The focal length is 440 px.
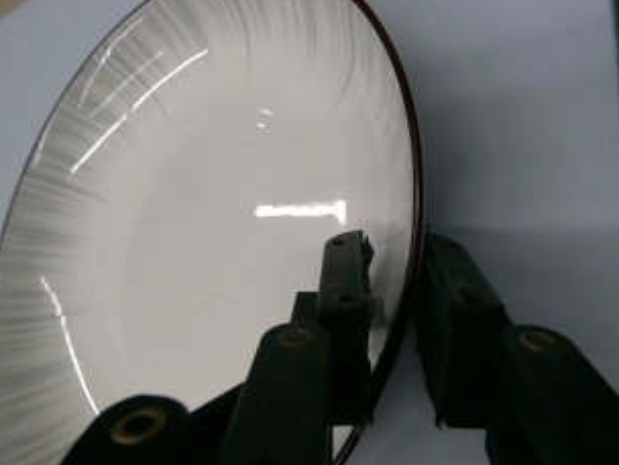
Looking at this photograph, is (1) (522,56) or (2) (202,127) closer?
(1) (522,56)

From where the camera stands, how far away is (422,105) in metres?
0.12

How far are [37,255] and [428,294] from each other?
0.563ft

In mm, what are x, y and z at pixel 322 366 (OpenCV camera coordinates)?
(2, 19, 62)

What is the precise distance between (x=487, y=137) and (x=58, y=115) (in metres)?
0.17

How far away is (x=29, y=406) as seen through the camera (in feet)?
0.54

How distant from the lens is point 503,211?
0.345 feet

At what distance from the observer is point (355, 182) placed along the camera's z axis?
0.372ft

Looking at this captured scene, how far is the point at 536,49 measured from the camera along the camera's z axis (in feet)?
0.35

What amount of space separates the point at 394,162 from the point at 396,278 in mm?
26

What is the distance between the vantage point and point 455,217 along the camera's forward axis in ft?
0.37

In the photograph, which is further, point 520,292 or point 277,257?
point 277,257

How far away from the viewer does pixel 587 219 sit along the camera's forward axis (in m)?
0.09

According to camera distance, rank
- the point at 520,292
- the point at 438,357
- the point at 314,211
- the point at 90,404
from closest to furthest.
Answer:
the point at 438,357, the point at 520,292, the point at 314,211, the point at 90,404

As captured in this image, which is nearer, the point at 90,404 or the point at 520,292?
the point at 520,292

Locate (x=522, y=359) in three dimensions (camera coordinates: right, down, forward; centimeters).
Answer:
(3.0, 1.8, 6.0)

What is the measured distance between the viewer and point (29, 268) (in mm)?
187

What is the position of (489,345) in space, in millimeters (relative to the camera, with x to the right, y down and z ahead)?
(29, 18, 68)

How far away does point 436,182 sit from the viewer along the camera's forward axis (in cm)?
10.9

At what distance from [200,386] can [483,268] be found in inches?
3.83

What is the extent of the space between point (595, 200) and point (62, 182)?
19.3 cm

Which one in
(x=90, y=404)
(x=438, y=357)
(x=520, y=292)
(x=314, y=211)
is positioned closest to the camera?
(x=438, y=357)

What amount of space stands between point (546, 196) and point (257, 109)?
9.9 centimetres
